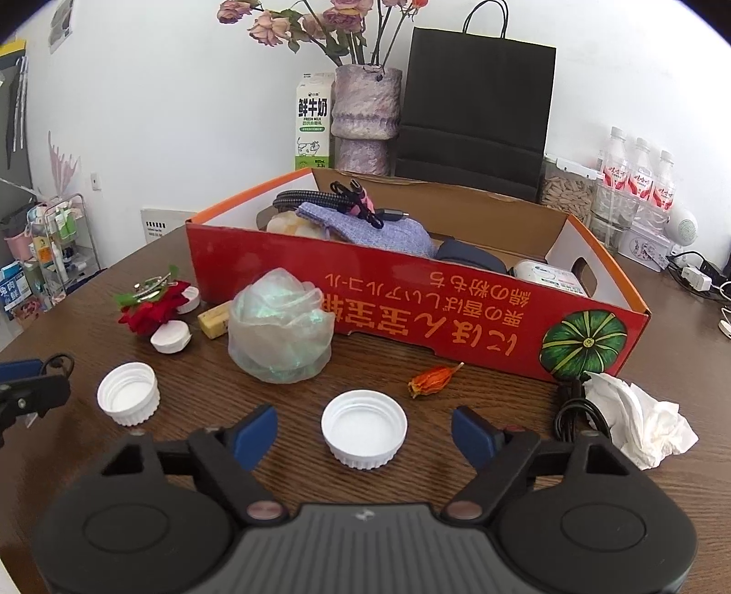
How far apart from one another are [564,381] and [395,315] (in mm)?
126

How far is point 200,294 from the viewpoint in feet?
0.842

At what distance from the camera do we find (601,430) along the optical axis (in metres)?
0.161

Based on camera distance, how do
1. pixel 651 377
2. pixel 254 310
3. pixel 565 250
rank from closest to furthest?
1. pixel 254 310
2. pixel 651 377
3. pixel 565 250

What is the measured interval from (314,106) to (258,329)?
0.596 meters

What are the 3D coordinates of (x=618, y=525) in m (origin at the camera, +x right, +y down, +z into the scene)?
(0.046, 0.036, 0.041)

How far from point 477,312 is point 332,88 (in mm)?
594

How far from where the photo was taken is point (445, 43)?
0.416 metres

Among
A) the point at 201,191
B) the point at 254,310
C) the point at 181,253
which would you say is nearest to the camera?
the point at 254,310

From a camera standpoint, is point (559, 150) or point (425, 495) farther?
point (559, 150)

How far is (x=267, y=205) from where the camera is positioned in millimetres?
312

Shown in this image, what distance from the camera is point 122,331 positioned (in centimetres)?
22.8

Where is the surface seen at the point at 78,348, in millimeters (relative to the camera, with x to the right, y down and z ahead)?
(-240, 16, 206)

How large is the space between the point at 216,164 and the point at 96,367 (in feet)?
2.735

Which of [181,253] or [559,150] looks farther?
[559,150]

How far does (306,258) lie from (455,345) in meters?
0.109

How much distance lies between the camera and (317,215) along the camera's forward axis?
22.9cm

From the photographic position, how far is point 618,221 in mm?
421

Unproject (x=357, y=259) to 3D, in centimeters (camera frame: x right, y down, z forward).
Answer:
(-0.5, -4.1, 19.5)

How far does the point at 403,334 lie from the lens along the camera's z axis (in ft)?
0.725

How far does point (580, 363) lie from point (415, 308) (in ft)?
0.386

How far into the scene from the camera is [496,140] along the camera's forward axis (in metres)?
0.479
